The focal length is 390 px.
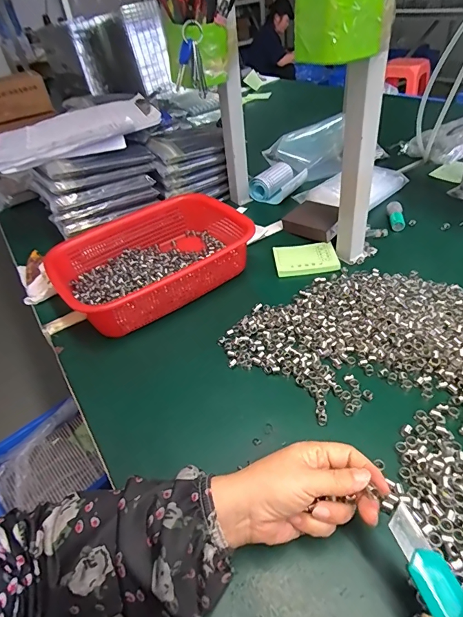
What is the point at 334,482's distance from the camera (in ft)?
0.951

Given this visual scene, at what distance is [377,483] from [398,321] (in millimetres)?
225

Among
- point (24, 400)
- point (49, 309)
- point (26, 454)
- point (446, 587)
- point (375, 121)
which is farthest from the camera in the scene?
point (24, 400)

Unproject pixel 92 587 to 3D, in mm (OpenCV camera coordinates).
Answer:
(-101, 203, 282)

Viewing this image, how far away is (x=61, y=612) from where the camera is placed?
0.929 feet

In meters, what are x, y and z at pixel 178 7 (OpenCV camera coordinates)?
(-0.080, -0.452, 0.580)

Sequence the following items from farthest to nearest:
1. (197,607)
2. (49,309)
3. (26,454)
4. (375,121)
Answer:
(26,454) → (49,309) → (375,121) → (197,607)

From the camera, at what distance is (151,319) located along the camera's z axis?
54.0 centimetres

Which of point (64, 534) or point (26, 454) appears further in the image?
point (26, 454)

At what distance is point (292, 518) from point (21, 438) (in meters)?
1.048

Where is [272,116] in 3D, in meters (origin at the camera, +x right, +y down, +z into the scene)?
(0.192, -0.903, 1.812)

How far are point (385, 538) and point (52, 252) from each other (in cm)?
55.6

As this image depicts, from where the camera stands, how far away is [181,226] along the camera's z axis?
2.311ft

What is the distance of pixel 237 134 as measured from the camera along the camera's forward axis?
2.424 feet

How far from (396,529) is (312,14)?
1.490ft

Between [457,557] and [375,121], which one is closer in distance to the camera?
[457,557]

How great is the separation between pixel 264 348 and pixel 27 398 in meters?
1.971

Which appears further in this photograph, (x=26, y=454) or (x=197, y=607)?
(x=26, y=454)

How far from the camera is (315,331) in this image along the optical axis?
48.8 centimetres

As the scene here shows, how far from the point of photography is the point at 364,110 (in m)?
0.465

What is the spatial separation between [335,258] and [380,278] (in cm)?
8.7

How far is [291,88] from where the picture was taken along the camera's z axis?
1.774 m

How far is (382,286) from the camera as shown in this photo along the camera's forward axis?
20.88 inches
